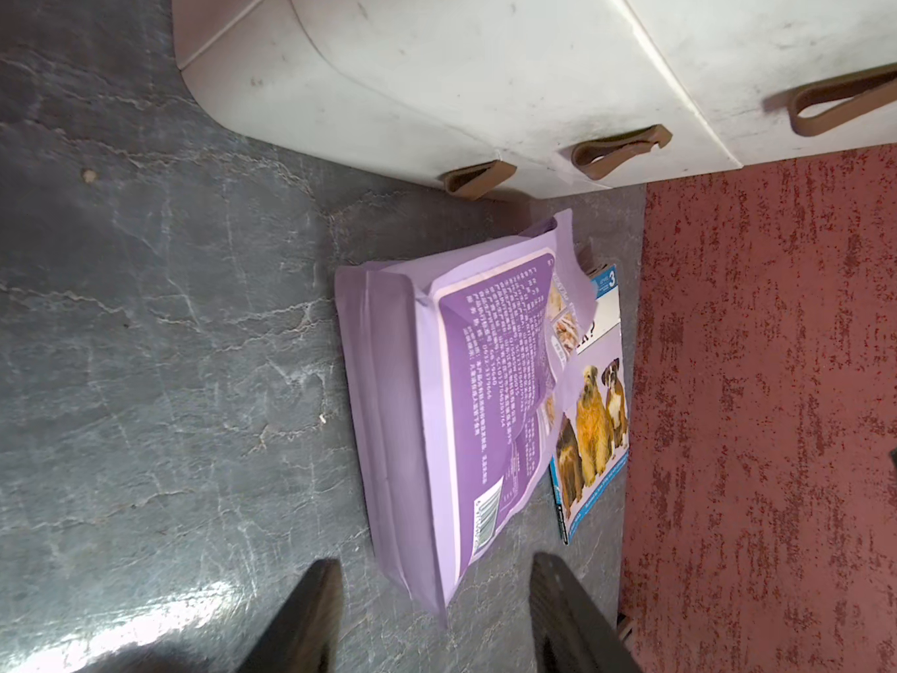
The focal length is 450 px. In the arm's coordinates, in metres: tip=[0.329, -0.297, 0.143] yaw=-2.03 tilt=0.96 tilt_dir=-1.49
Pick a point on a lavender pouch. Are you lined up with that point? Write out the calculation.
Lavender pouch: pixel (465, 325)
Spot straight below the gripper: (184, 454)
Offset right in the picture: about 0.085 m
Offset up in the picture: about 0.047 m
Picture right, in the arm's axes = (cos(yaw), sin(yaw)) = (cos(-2.03), sin(-2.03)) = (-0.443, -0.896)
Picture up, in the arm's axes = (-sin(yaw), cos(yaw)) = (0.896, -0.443)
Move = offset right * picture right + offset up * picture up = 0.085 * (-0.443, -0.896) + 0.047 * (0.896, -0.443) = (0.004, -0.097) m
New position = tip + move = (0.329, -0.297) + (0.004, -0.097) = (0.333, -0.394) m
Distance to move = sqrt(0.004^2 + (-0.097)^2) = 0.097 m
Lined up (within 0.02 m)? 0.097 >= 0.02, so no
